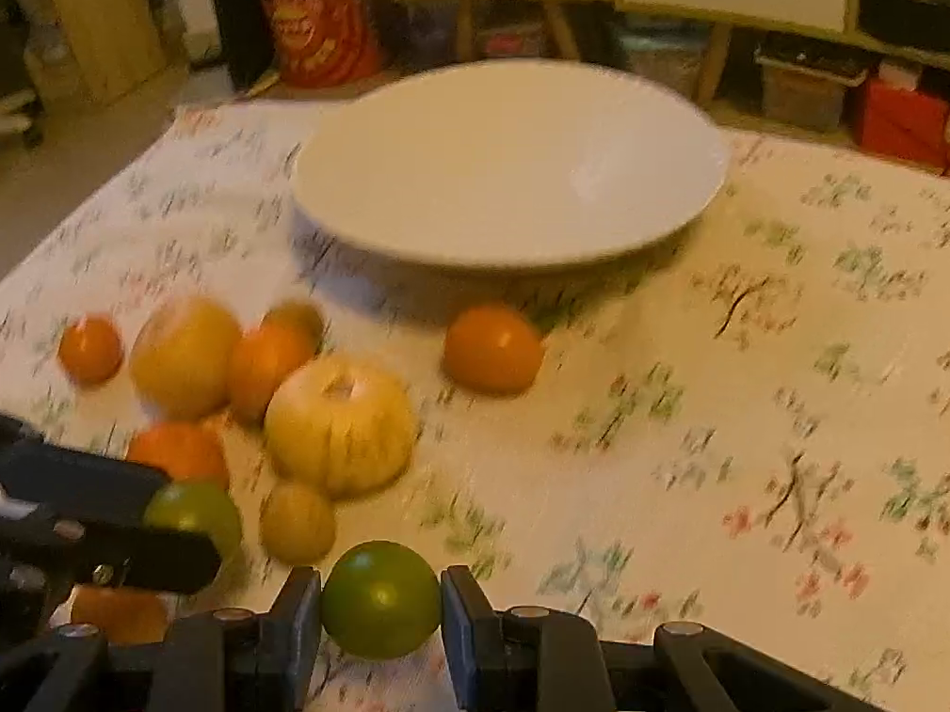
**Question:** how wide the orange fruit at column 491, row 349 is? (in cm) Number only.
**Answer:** 3.8

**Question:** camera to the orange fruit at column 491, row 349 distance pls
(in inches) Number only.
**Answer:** 10.3

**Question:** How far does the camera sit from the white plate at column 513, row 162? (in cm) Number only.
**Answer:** 37.2

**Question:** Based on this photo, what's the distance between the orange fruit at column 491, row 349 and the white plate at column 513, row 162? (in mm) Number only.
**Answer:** 167

